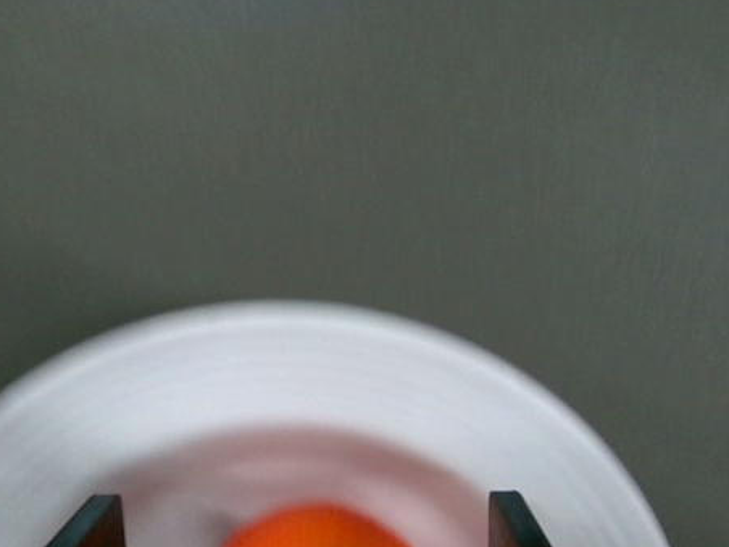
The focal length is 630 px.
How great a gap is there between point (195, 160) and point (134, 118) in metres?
0.02

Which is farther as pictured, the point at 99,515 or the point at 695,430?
the point at 695,430

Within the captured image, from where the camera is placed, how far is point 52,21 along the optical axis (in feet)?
0.57

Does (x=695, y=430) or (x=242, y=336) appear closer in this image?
(x=242, y=336)

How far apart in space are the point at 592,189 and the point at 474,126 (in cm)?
3.9

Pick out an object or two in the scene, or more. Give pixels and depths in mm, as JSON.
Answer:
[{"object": "plate", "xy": [279, 371], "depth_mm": 162}]

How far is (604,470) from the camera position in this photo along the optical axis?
0.545 feet

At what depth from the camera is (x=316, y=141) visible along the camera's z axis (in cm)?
18.0

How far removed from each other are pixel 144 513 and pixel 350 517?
5.9 cm

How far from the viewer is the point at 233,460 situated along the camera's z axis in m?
0.17

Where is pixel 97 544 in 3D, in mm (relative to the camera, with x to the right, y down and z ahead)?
(-58, 59, 132)

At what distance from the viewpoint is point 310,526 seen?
0.527 feet

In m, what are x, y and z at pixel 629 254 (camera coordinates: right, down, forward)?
(0.078, -0.006, 0.187)

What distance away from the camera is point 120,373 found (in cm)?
15.9

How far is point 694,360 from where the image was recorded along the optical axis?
19.0 centimetres

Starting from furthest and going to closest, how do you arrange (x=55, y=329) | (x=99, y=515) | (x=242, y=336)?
(x=55, y=329)
(x=242, y=336)
(x=99, y=515)

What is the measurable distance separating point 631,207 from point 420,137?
0.07 m

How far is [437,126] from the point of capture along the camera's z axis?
0.596ft
